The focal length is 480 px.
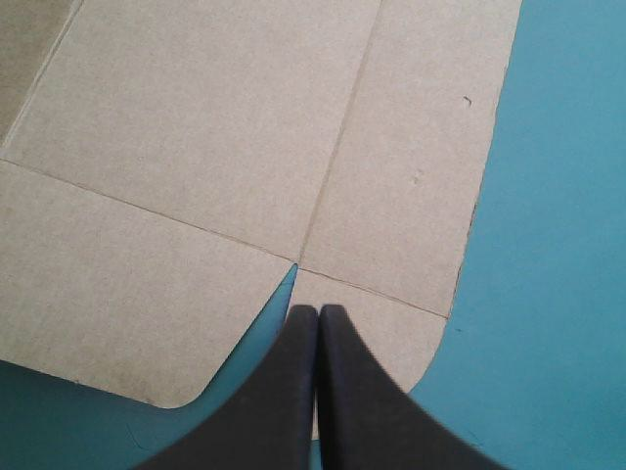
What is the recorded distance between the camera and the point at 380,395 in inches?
3.15

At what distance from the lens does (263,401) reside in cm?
7.6

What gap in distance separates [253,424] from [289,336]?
1.21 inches

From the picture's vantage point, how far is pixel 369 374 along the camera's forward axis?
87 millimetres

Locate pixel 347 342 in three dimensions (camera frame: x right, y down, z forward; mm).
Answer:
(7, 26, 98)

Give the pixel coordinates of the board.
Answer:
(196, 126)

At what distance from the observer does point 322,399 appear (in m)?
0.097

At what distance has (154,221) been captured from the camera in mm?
226

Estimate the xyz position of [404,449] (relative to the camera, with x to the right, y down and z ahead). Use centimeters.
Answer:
(1.2, 3.1, 6.4)

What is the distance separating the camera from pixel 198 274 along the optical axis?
0.223 metres

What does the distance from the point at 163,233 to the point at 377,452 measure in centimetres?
18.2

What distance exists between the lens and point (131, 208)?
22.7 centimetres

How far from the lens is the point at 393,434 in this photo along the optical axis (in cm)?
6.8
